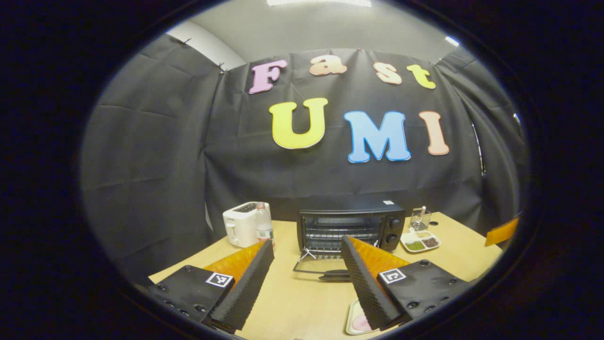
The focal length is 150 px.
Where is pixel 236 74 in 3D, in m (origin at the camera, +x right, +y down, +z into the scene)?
(-0.557, -0.965, 0.937)

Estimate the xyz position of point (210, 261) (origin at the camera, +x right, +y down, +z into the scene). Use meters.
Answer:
(-0.361, 0.394, 0.422)

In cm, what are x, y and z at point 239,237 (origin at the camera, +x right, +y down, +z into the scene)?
(-26.1, 30.4, 54.5)

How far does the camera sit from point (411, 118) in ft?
2.213

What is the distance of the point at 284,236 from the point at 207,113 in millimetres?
1113

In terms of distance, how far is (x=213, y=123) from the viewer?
3.129 ft

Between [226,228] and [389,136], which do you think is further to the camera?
[389,136]

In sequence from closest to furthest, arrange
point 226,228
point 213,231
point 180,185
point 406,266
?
1. point 406,266
2. point 226,228
3. point 180,185
4. point 213,231

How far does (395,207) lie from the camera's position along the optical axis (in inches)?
16.56

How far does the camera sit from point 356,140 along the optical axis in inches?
29.92

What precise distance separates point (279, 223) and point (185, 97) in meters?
1.156

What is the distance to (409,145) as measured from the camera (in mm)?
683

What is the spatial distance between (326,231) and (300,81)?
100.2 cm

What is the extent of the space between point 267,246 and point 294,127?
81.8 centimetres

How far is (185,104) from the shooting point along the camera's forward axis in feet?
2.282

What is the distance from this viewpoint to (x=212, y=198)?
96.5 cm

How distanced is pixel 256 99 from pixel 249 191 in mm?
708

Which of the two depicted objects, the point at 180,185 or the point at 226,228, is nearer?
the point at 226,228

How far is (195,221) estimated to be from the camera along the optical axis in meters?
0.785

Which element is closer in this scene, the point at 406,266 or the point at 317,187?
the point at 406,266

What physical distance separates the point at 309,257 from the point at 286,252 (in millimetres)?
108

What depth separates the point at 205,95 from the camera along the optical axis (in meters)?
0.855

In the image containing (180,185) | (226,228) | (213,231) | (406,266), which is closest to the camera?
(406,266)
